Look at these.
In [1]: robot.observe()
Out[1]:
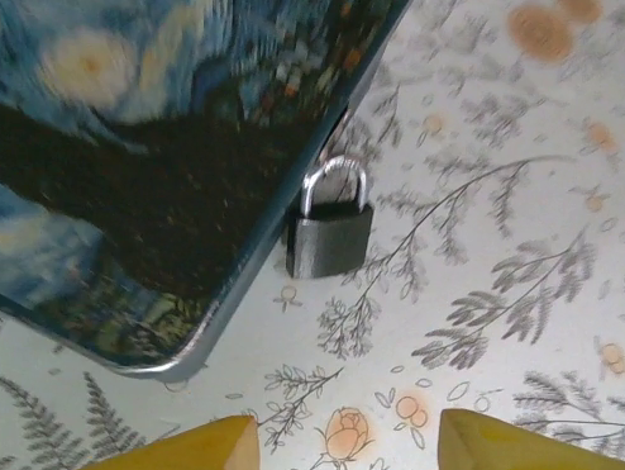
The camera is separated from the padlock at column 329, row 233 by 7.1 inches.
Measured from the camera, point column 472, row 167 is 9.1 inches away.
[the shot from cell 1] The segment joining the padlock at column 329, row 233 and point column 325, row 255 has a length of 0.4 inches.
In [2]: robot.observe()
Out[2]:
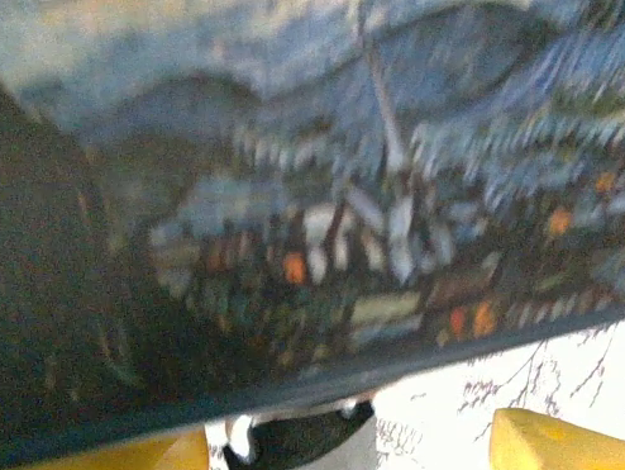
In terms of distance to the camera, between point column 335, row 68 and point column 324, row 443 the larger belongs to point column 324, row 443.
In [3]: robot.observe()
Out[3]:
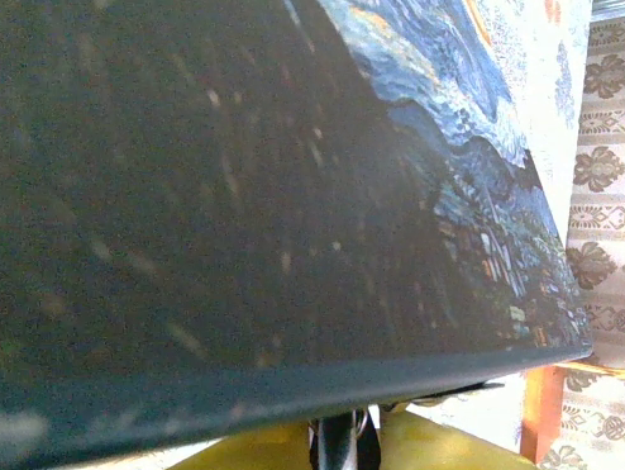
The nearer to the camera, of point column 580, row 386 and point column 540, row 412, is point column 540, row 412.
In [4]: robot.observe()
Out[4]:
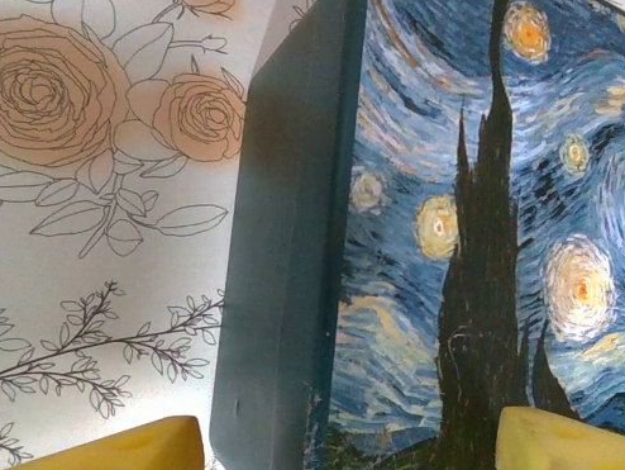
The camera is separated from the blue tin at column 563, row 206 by 4.0 inches.
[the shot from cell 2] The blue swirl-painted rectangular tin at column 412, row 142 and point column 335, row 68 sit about 0.5 inches from each other.
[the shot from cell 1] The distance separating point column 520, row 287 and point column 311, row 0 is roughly 5.8 inches.
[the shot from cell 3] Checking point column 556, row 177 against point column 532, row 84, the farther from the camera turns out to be point column 556, row 177.
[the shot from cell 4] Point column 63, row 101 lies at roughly 5.3 inches from the camera.
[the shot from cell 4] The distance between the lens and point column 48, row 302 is 5.0 inches.
